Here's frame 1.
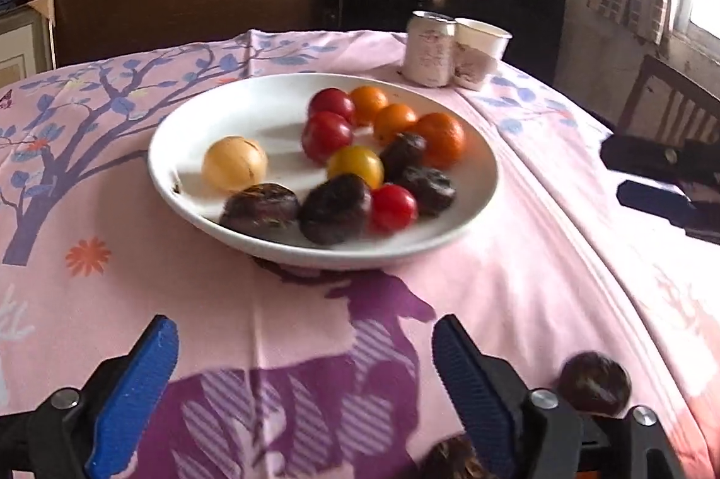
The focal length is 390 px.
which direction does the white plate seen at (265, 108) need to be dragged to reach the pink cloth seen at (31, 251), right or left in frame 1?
left
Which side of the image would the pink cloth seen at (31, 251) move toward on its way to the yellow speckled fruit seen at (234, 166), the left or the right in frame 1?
right
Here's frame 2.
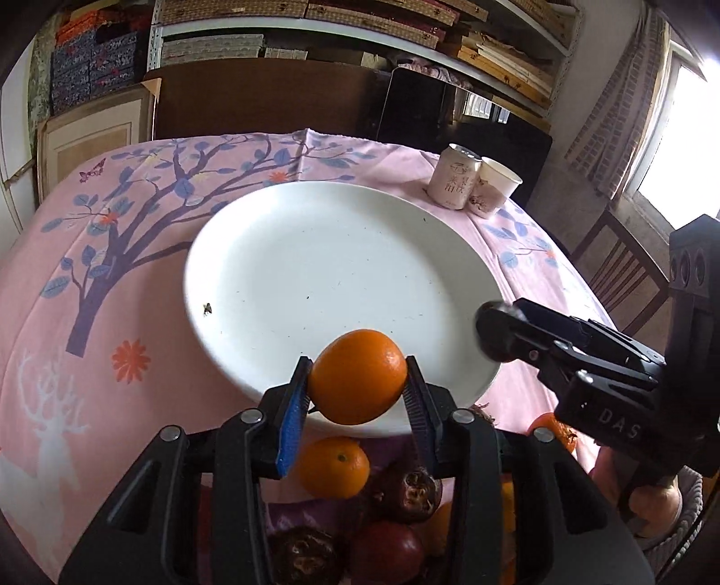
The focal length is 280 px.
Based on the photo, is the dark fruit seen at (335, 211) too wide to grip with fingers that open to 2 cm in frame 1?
yes
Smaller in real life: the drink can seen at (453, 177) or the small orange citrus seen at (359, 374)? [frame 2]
the small orange citrus
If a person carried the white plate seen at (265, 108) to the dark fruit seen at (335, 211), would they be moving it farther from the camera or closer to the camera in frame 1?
closer
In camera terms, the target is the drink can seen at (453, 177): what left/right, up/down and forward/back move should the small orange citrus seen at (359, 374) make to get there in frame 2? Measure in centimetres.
13.8 cm to the right / 19.7 cm up / 25.5 cm forward
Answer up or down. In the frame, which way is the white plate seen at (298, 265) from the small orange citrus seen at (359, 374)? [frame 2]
up
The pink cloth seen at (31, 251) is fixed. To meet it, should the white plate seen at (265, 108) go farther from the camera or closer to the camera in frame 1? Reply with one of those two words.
closer
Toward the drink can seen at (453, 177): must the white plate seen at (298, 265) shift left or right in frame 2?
right
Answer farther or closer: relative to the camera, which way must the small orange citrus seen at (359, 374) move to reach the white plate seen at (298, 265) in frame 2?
farther
